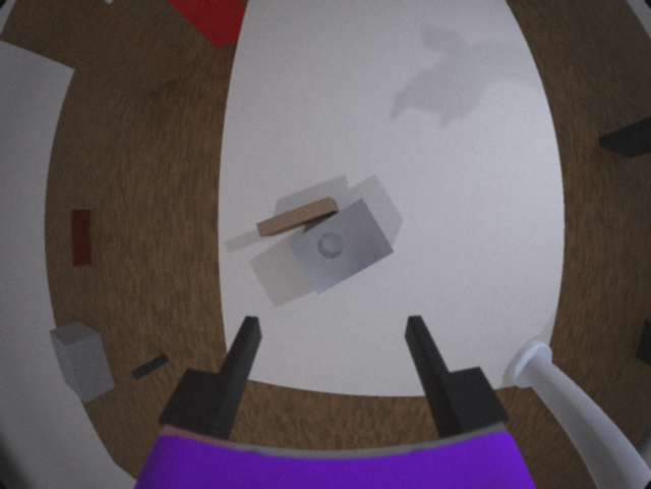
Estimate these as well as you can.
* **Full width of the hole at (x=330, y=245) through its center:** 33 mm
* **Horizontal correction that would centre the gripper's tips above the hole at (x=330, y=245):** 44 mm
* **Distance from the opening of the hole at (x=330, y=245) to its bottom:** 10 mm
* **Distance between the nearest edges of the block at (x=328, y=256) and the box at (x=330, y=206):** 5 mm
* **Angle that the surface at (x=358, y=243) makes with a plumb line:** 90 deg
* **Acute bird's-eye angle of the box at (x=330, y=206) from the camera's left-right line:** 18 deg
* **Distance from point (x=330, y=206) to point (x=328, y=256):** 64 mm
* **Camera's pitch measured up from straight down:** 11 deg
